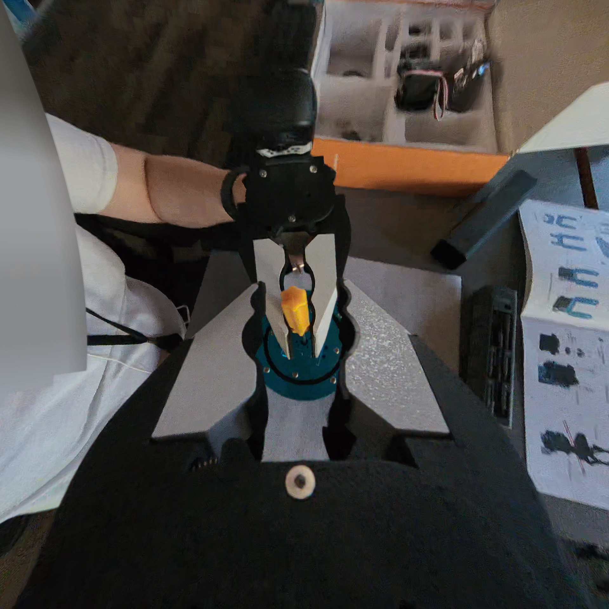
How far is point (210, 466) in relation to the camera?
0.05 metres

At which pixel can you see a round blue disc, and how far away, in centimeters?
[296,385], 26.7 centimeters

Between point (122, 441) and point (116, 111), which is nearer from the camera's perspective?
point (122, 441)

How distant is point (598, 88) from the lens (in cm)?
25.8

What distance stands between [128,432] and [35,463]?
317 mm

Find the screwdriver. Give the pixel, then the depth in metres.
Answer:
(295, 313), 0.161 metres

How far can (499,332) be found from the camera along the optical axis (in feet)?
1.04

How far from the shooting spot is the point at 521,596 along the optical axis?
0.04 m

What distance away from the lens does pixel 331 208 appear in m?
0.20

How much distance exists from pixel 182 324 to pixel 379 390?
0.47 m

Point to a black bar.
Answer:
[481, 224]

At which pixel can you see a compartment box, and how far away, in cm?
[412,82], 35.6 cm

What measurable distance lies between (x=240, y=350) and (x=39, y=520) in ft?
4.66

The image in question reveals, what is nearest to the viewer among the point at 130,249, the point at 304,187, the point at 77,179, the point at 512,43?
the point at 304,187

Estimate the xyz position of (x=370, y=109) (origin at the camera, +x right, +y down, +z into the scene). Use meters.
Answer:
(0.113, -0.334, 0.438)

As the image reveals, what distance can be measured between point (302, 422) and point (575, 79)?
50.2 cm

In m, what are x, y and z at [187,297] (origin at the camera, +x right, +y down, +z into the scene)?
(-0.230, -0.013, 0.504)

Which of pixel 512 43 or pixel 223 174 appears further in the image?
pixel 512 43

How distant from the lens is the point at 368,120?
45.3 centimetres

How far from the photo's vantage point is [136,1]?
183.9 cm

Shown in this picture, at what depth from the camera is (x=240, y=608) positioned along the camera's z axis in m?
0.04
